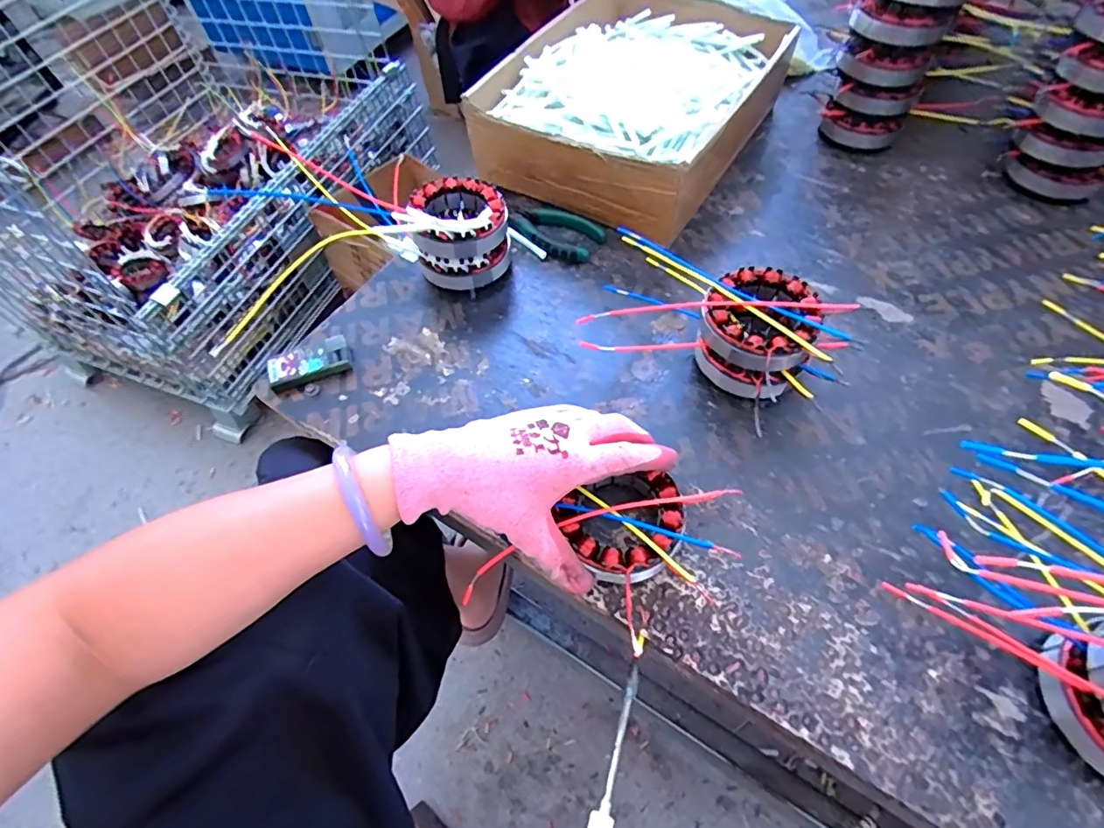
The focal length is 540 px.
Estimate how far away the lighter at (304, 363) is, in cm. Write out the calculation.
Opposite edges: (268, 378), (350, 350)
Real span ≈ 7.5 cm
Span in the image = √((350 - 268)² + (378 - 350)²) = 87 px
Distance from the camera = focal length × real span / span in the image = 540 × 7.5 / 87 = 46.6 cm
